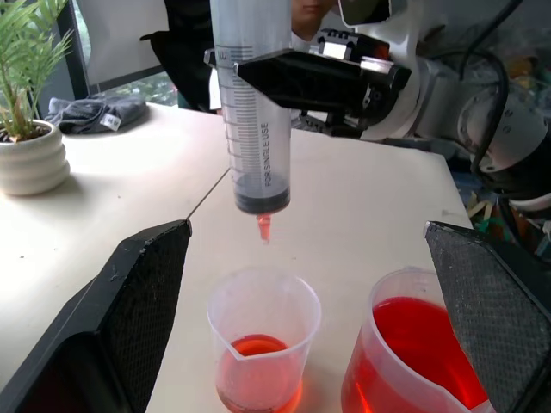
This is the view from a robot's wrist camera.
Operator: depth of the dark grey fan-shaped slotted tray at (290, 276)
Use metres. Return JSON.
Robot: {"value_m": null}
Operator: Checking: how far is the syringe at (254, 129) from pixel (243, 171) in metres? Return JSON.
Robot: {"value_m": 0.032}
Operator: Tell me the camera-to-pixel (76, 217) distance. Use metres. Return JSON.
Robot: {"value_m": 0.445}
